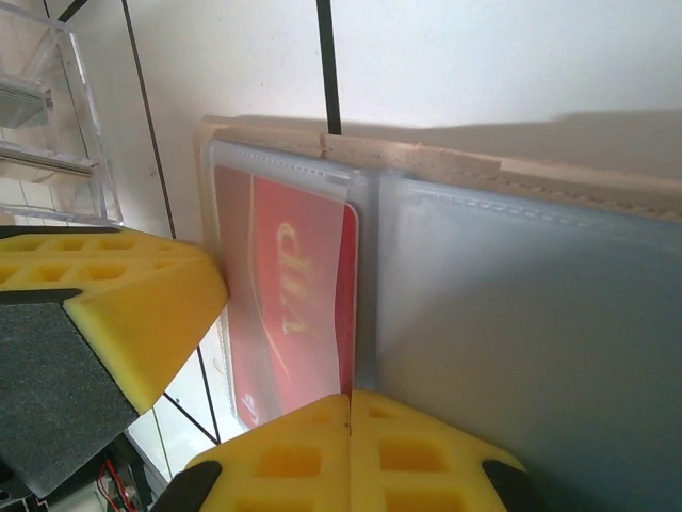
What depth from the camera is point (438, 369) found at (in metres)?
0.08

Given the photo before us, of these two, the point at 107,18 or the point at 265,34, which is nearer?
the point at 265,34

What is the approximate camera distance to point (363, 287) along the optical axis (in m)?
0.08

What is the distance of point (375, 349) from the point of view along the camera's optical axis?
0.08m

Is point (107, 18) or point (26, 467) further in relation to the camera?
point (107, 18)

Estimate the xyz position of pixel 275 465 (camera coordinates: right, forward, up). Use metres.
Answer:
(-0.011, 0.071, -0.035)

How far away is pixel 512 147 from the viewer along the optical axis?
0.207ft

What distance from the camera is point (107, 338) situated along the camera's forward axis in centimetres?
9.5

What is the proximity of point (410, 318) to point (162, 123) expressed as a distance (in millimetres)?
120

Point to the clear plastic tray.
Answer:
[53, 128]

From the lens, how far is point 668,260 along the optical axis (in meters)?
0.05

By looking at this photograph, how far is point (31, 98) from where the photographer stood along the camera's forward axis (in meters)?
0.19

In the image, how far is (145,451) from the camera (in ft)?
1.10

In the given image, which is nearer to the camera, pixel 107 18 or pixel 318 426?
pixel 318 426

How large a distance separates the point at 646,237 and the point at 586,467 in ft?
0.12

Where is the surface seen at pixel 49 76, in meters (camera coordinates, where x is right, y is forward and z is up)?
(-0.151, 0.216, 0.096)

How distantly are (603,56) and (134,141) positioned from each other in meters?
0.17

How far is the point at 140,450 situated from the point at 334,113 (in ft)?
1.19
